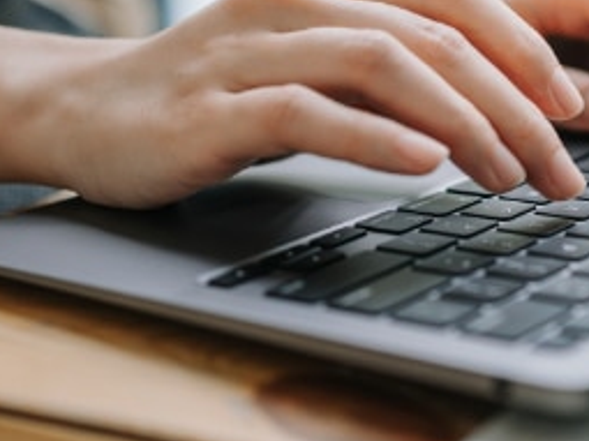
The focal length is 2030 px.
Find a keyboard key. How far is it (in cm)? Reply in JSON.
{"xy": [340, 275], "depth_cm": 60.4}
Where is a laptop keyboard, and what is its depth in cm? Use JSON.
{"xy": [523, 241], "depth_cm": 63.8}
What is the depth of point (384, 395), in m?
0.56
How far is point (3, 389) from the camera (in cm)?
57.3
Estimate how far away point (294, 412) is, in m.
0.56
